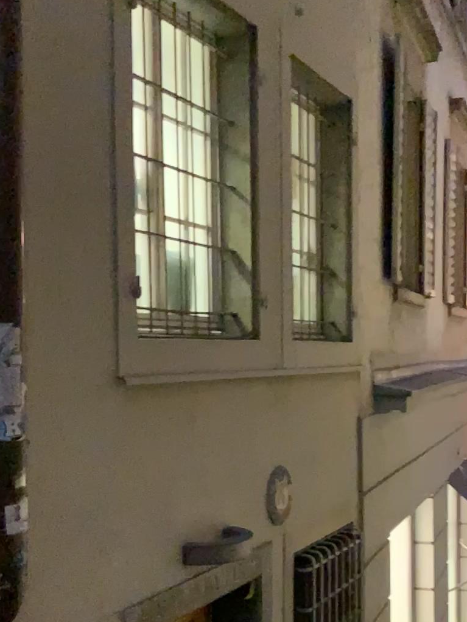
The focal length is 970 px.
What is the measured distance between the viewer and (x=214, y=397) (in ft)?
13.1

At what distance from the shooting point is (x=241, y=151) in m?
4.47

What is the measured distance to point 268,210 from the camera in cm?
465

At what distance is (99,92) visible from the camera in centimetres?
323

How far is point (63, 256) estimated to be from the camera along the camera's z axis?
3062 millimetres

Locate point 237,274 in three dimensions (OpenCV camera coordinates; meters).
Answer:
(0.02, -0.16, 4.42)

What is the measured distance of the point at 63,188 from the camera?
10.0ft

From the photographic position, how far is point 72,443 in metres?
3.07

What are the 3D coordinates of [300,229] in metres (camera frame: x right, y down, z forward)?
(0.35, -0.42, 5.04)

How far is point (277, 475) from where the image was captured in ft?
14.9

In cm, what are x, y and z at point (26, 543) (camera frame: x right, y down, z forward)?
(-62, 69, 285)

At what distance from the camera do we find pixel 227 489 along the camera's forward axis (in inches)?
160
